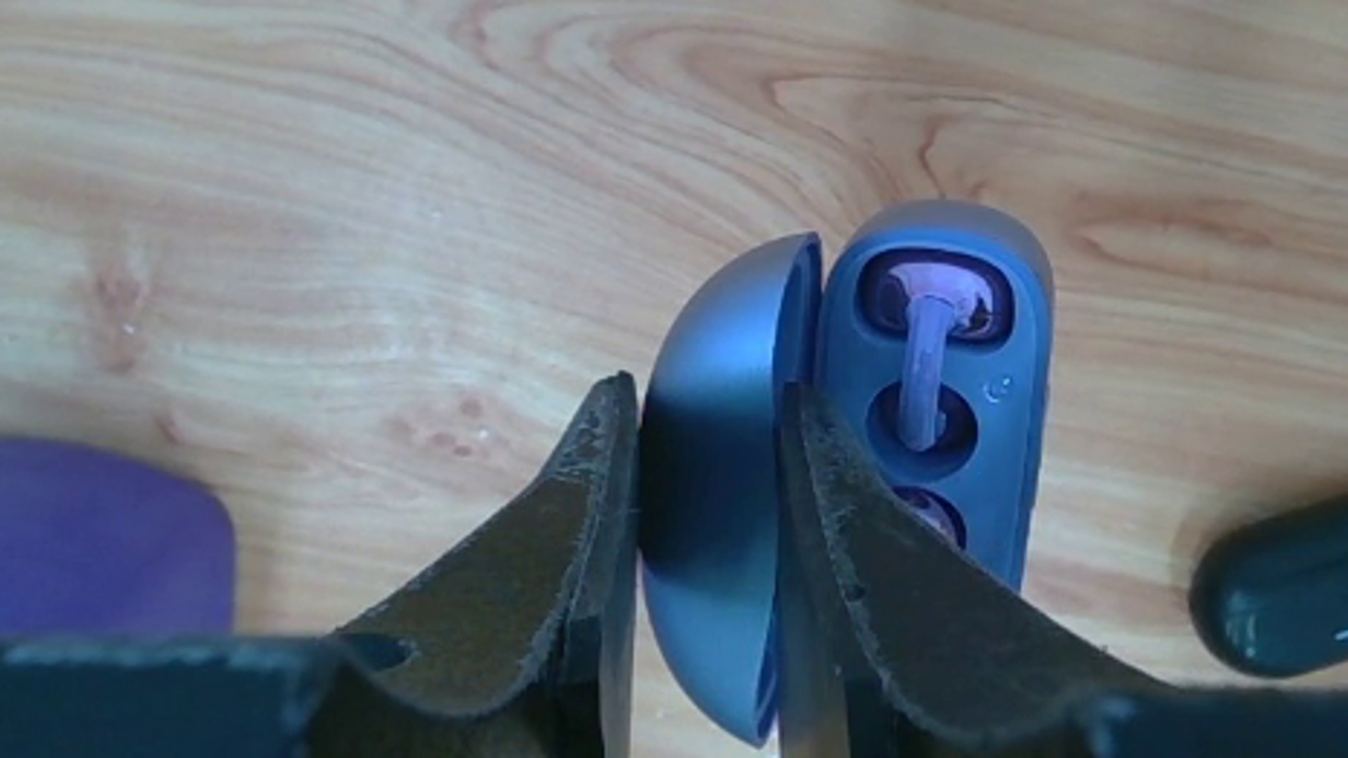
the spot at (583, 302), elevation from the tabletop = 0.0 cm
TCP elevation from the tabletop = 16.1 cm
